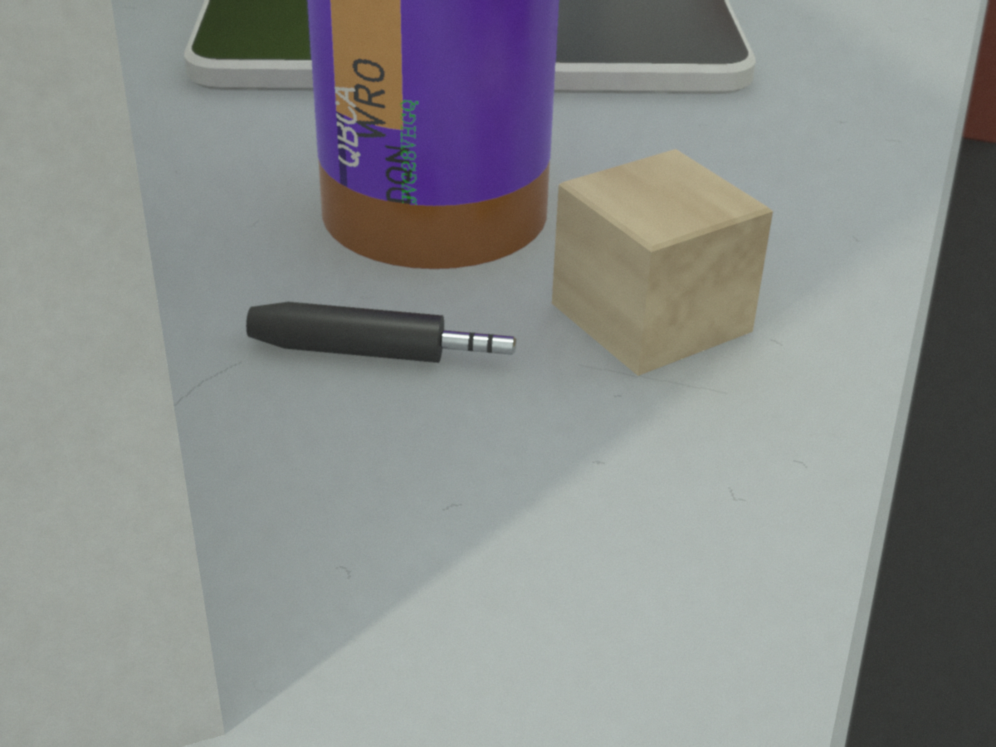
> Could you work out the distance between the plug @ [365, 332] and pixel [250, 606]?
around 2.5 inches
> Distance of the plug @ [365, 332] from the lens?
around 9.5 inches
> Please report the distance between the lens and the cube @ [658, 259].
around 9.0 inches
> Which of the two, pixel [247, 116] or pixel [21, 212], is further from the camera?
pixel [247, 116]
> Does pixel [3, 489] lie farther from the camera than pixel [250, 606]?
no
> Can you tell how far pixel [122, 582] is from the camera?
around 6.1 inches
